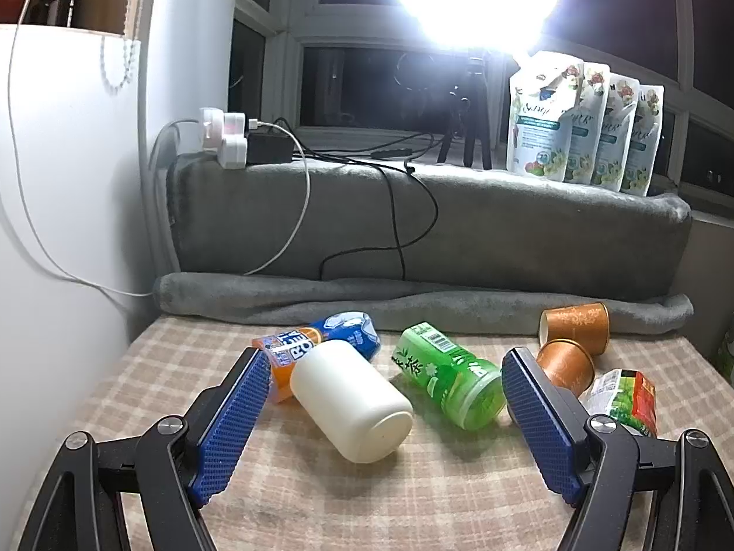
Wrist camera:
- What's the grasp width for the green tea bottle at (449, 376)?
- 57 millimetres
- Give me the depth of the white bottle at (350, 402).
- 253 millimetres
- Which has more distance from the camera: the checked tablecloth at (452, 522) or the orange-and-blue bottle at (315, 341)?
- the orange-and-blue bottle
